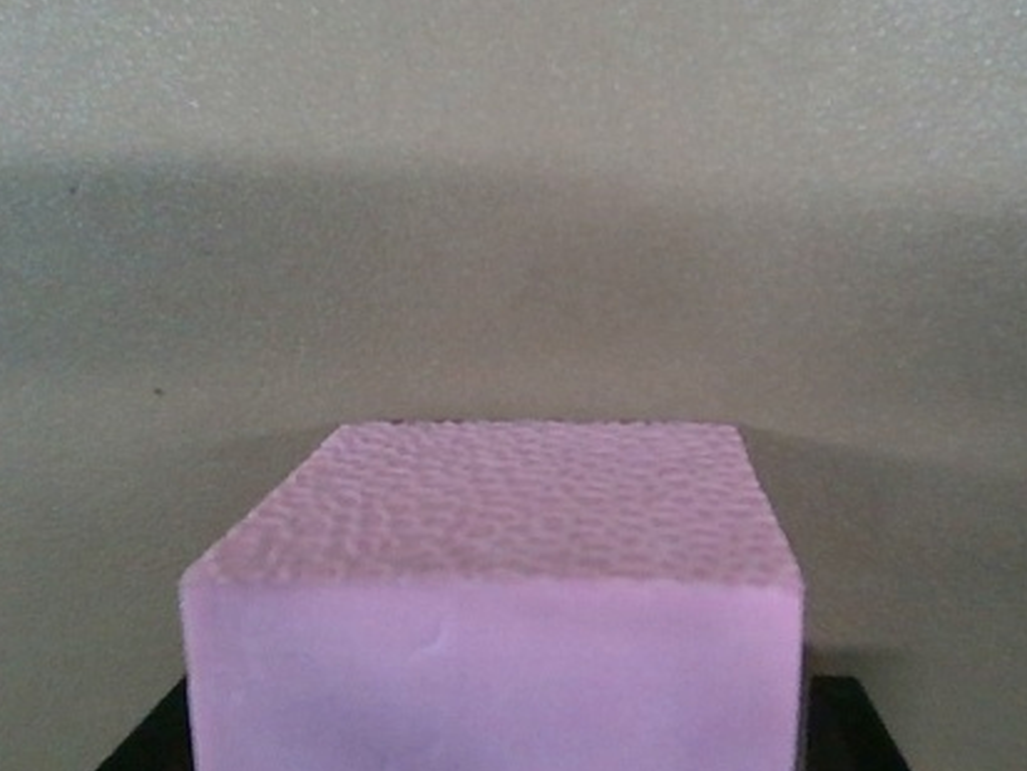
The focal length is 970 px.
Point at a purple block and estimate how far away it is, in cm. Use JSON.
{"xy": [493, 652], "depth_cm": 9.0}
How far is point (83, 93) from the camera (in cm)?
13.5
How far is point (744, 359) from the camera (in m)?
0.141
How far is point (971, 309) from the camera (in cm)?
13.8
